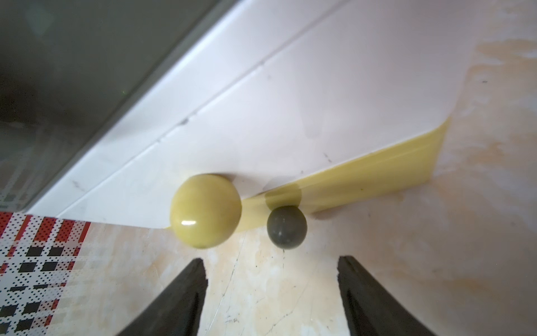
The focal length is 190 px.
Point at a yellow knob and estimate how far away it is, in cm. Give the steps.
Pixel: (205, 210)
Endpoints: (170, 211), (241, 211)
Apparent span = 241 − 170 = 71 px
Real span ≈ 2.9 cm
Depth = focal length × real span / apparent span = 190 × 2.9 / 71 = 7.8 cm
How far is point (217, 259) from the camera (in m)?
0.209
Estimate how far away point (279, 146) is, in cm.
6.9
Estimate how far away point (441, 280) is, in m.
0.110
